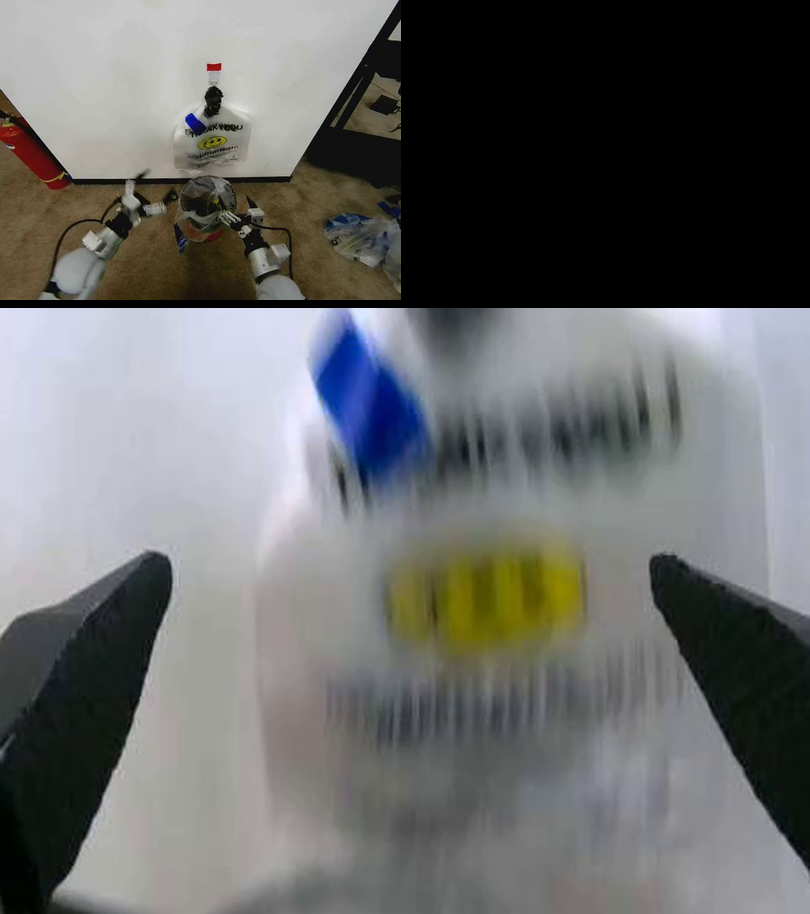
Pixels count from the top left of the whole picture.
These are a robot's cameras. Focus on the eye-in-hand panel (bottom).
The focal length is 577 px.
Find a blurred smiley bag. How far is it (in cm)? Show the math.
Location: (511, 589)
Endpoints: (291, 462), (764, 566)
Size in pixels = sqrt((764 - 291)**2 + (566 - 462)**2) = 484 px
True size ~ 32.0 cm
Distance = focal length * true size / size in pixels = 577 * 32.0 / 484 = 38.1 cm
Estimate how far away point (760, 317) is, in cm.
34.7
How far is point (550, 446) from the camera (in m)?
0.39
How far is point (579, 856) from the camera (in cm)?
41.0
